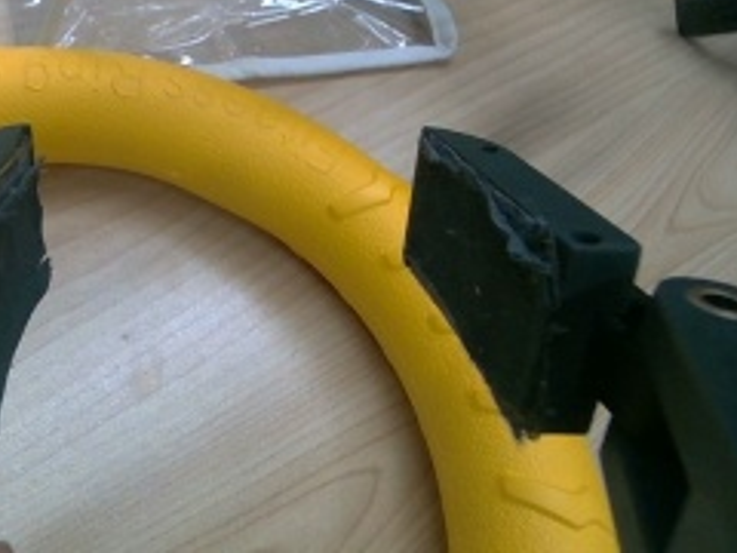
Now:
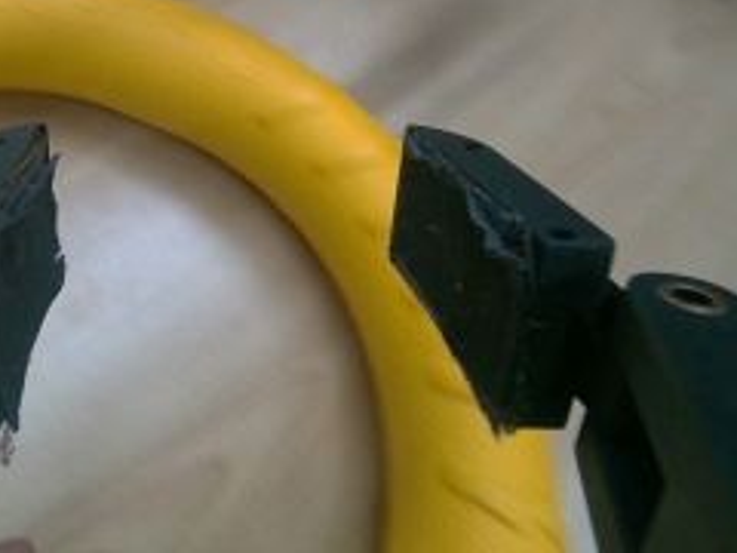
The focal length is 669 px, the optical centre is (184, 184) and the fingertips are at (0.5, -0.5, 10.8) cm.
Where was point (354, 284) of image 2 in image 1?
[407, 358]
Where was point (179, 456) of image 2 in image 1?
[236, 543]
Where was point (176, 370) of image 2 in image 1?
[233, 449]
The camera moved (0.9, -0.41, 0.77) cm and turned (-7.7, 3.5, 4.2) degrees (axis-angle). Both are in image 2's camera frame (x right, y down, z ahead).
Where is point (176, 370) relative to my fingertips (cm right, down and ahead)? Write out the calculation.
Match in image 1: (233, 449)
Lens distortion: small
With the camera's turn undone = (233, 449) rotated by (7.7, -3.5, -4.2) degrees = (206, 346)
Shift in x = 206 - 176 = 30 px
Pixels from centre = 206 - 184 = 22 px
Depth = (focal length * move right - pixels from centre * move ahead) / shift = (669 * 0.9 - 22 * 0.77) / 30 = (602.1 - 16.94) / 30 = 585.16 / 30 = 19.5 cm
Right of the camera = (x - centre x) * depth / focal length = (176 - 184) * 19.5 / 669 = -0.2 cm
Down from the camera = (y - centre y) * depth / focal length = (370 - 184) * 19.5 / 669 = 5.4 cm
From the fingertips = (right, down, depth) - fingertips = (-0.2, 5.4, 19.5) - (0.5, -0.5, 10.8) = (-0.7, 5.9, 8.7) cm
Is that point where the fingertips would close? no
